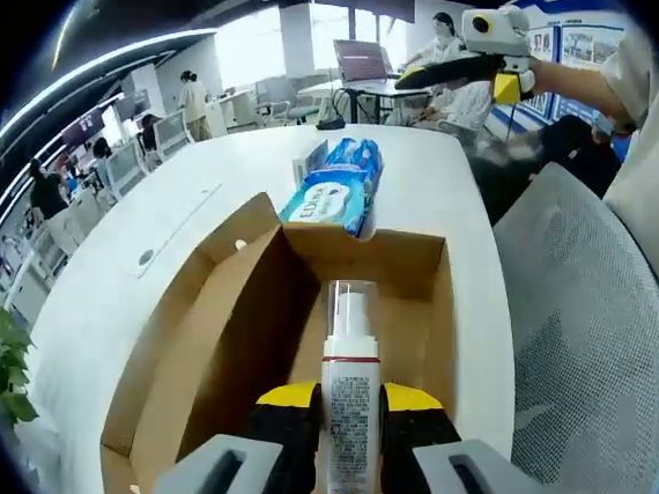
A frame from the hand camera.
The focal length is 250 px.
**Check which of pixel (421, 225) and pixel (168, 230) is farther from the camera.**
Pixel (168, 230)

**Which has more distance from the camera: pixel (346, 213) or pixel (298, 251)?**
Pixel (346, 213)

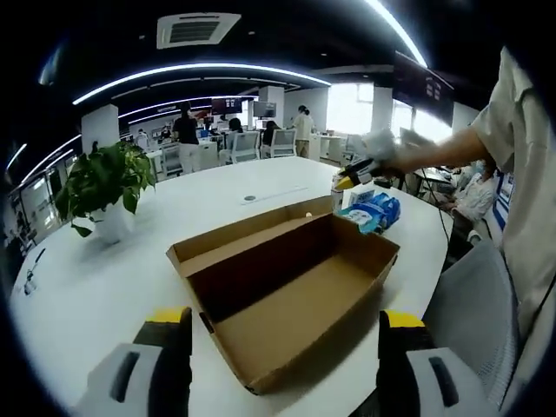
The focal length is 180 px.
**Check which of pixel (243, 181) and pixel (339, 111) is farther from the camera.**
Pixel (339, 111)

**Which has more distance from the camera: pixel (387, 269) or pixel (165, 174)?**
Pixel (165, 174)

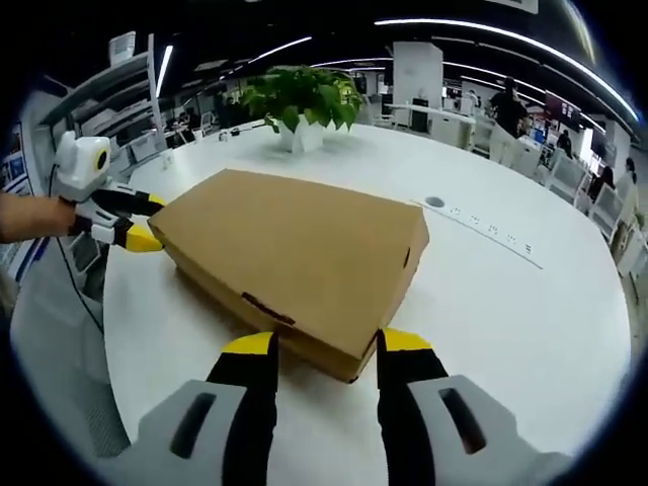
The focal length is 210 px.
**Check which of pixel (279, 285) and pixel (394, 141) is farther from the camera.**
Pixel (394, 141)

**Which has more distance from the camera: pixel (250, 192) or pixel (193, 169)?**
Pixel (193, 169)

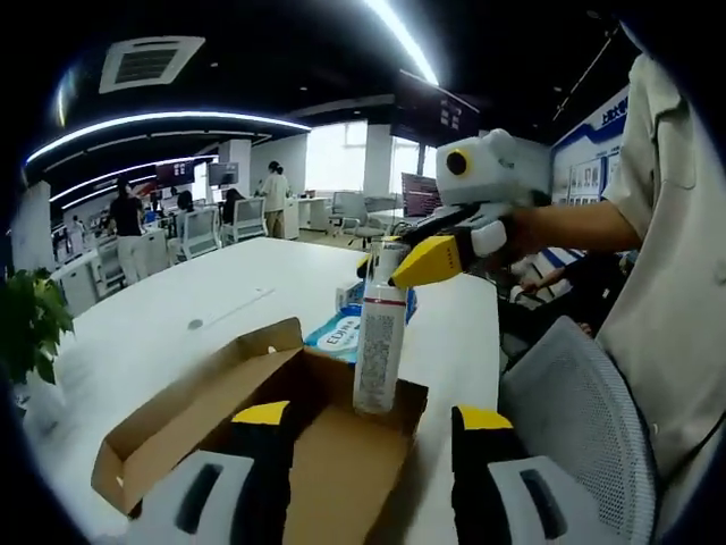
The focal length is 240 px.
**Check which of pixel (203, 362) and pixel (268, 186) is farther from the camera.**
Pixel (268, 186)

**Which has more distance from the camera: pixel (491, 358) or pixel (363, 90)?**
Pixel (363, 90)

